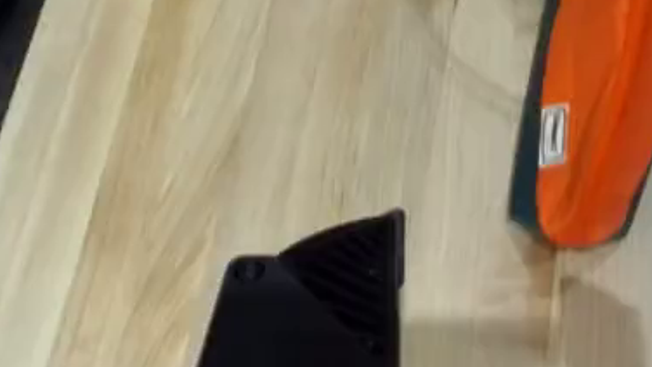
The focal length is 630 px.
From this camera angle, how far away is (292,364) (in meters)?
0.127

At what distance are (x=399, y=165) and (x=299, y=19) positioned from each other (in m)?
0.136

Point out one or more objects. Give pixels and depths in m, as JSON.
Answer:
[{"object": "bag", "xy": [604, 80], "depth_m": 0.340}]

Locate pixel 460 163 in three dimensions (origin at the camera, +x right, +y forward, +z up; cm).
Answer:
(9.1, 42.1, 1.4)

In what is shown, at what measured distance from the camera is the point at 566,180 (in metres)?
0.351

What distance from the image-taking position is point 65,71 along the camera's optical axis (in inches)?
19.67

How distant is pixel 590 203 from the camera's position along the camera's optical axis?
0.348m

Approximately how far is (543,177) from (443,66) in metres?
0.119

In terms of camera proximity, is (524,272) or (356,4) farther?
(356,4)

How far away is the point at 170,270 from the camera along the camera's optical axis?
0.442 meters

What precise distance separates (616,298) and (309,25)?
28.6 centimetres

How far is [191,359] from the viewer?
42.3 centimetres

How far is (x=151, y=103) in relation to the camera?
0.479 m

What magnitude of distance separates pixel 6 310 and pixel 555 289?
36.8 centimetres

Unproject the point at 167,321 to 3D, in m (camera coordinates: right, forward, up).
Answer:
(-0.103, 0.433, -0.091)

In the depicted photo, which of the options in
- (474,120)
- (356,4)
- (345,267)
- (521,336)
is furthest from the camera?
(356,4)

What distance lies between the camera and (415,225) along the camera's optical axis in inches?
16.36

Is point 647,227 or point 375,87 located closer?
point 647,227
